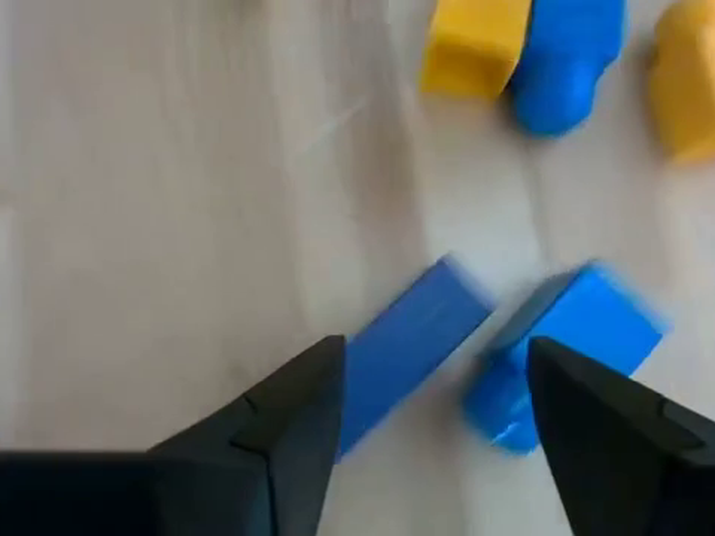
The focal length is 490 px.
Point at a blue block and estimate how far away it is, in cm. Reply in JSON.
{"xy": [399, 349], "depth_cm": 14.7}
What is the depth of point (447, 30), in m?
0.152
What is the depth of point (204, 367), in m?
0.156
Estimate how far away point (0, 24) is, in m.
0.167
